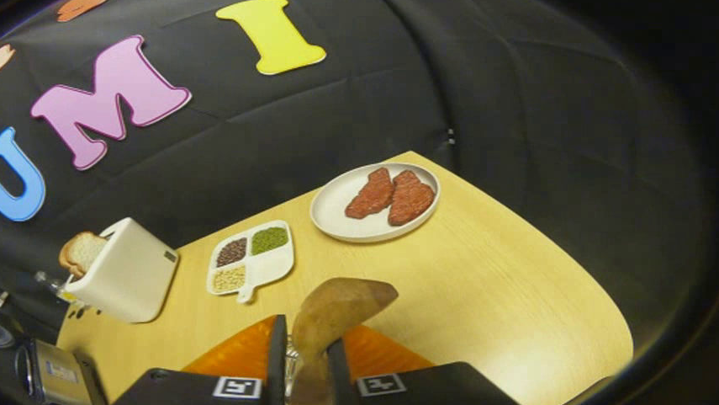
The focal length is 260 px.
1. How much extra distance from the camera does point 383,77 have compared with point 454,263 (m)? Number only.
0.258
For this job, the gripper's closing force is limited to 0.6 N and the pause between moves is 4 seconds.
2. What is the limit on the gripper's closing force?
The gripper's closing force is limited to 0.6 N.
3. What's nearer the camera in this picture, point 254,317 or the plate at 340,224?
point 254,317
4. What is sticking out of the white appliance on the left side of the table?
A slice of bread
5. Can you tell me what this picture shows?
A gripper holds a brownish, curved object over a light wooden table with a toaster, a divided dish of grains and beans, and a plate of meat, in front of a black cloth with colourful letters.
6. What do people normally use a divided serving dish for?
Keeping different foods separate
